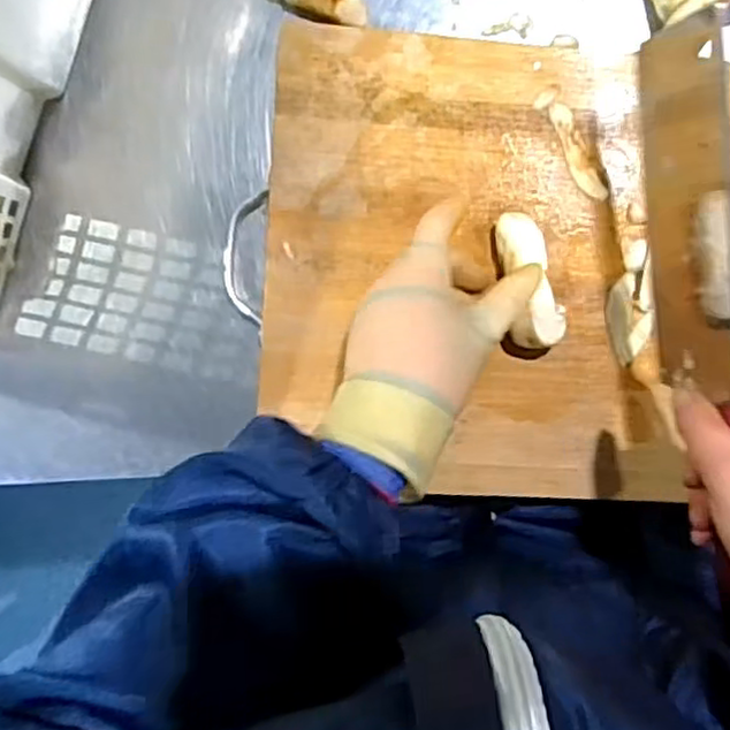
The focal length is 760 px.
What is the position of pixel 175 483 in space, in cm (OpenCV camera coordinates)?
(-7.7, 5.0, 35.6)

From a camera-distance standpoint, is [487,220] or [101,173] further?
[101,173]

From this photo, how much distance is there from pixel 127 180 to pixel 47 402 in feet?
0.467

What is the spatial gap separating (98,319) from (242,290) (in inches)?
3.40

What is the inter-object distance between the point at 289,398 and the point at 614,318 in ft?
0.663

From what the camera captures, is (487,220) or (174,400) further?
(174,400)

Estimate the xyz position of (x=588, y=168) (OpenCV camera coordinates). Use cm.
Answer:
(13.8, -12.0, 44.0)

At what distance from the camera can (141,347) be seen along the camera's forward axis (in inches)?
19.62

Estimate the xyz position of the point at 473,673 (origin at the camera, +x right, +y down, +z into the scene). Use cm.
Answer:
(3.3, 8.8, 22.1)

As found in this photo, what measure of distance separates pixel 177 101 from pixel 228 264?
10.4cm

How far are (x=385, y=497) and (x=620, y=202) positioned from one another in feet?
0.762

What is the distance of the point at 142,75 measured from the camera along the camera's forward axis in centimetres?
48.9

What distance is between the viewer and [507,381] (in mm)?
455

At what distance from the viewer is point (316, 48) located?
460 millimetres

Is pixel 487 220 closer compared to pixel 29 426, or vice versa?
pixel 487 220

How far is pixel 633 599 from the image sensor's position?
16.65 inches

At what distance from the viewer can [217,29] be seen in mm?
483

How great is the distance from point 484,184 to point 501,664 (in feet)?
0.991

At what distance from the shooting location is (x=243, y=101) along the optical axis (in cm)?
48.4

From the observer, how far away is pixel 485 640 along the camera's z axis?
239 mm

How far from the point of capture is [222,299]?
48.9 cm
